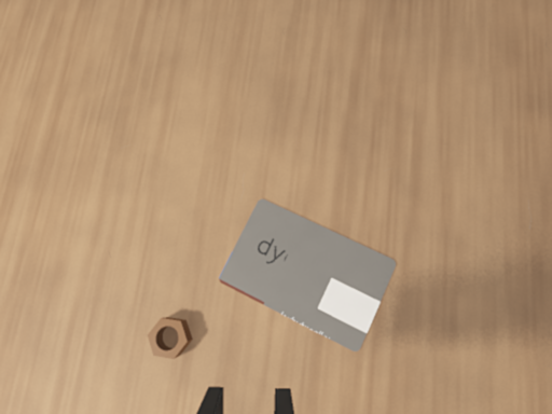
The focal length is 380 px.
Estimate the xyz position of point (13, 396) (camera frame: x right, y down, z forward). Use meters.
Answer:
(-0.146, 0.105, 0.210)

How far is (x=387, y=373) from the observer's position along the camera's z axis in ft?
0.649

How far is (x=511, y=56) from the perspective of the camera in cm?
23.2

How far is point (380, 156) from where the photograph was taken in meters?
0.224

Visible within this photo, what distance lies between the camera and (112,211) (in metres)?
0.230

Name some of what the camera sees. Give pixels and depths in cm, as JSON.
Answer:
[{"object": "card", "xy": [308, 274], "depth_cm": 21.2}, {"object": "nut", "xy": [160, 343], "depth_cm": 20.5}]

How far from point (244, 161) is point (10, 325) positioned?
16.6 cm

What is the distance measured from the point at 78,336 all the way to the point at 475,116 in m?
0.264

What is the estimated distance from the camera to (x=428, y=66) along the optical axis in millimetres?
235

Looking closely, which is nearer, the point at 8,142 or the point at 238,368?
the point at 238,368

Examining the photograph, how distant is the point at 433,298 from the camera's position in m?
0.204

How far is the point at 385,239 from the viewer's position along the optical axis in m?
0.213

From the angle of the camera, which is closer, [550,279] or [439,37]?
[550,279]

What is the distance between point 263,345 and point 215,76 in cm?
16.8

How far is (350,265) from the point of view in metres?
0.211

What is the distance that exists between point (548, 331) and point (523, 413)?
0.141 ft

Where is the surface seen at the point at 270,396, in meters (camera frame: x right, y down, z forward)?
(-0.003, 0.100, 0.200)
